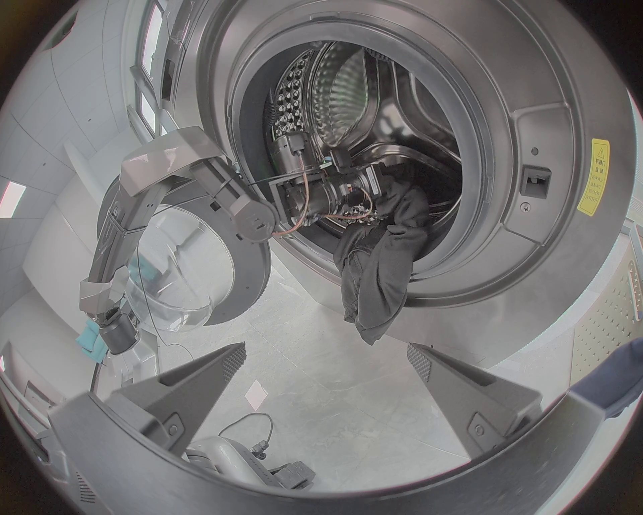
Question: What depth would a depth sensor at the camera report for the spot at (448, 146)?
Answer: 28.0 cm, roughly.

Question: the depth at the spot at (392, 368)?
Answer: 40.5 cm.

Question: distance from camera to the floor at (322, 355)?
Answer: Looks like 52.0 cm.

